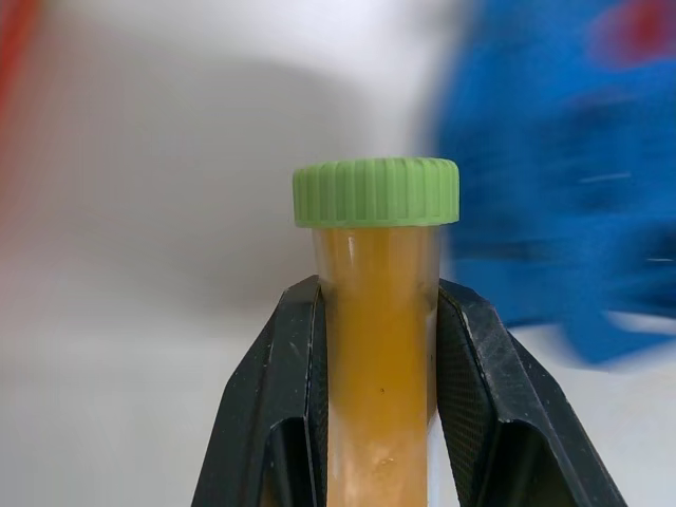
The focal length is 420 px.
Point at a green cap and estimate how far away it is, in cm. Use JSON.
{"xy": [372, 192], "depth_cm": 7.3}
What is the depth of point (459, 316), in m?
0.075
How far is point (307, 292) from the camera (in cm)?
8.4
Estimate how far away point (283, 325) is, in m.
0.073
